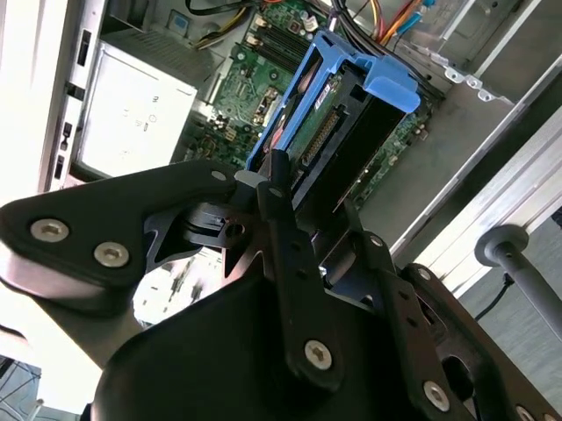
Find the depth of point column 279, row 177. 12.7 centimeters
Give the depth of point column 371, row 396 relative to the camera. 6.8 centimeters
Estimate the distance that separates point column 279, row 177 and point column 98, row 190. 6.3 centimeters
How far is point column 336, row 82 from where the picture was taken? 12.9 centimeters
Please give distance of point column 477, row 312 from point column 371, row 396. 216.3 centimeters
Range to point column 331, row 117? 12.7 centimeters
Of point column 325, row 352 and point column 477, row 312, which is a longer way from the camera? point column 477, row 312
